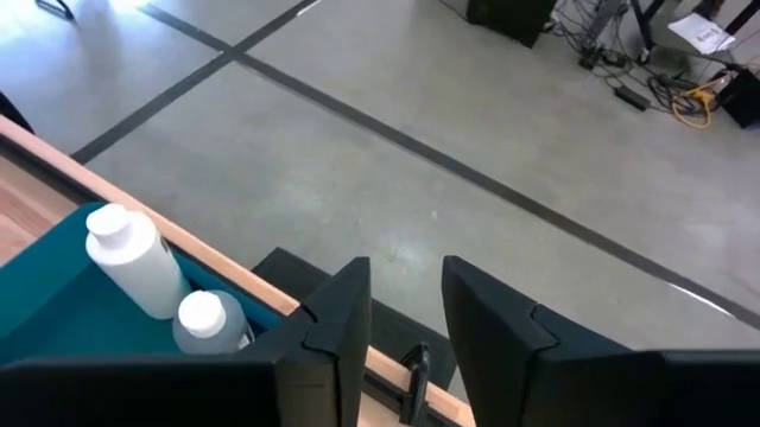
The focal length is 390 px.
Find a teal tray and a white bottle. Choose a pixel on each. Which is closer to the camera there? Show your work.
Teal tray: at (69, 316), depth: about 39.5 cm
White bottle: at (125, 244), depth: about 29.6 cm
Compare the depths: 29.6 < 39.5
Answer: white bottle
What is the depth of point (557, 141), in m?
1.885
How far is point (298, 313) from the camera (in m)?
0.073
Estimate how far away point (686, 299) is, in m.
1.492
